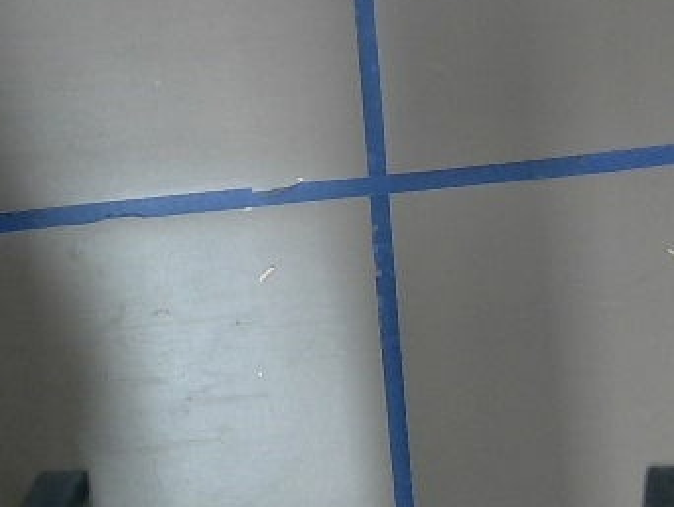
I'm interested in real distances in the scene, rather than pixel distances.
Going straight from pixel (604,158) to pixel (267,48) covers 0.174 meters.
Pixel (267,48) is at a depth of 0.449 meters.
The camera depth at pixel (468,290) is 0.473 meters.
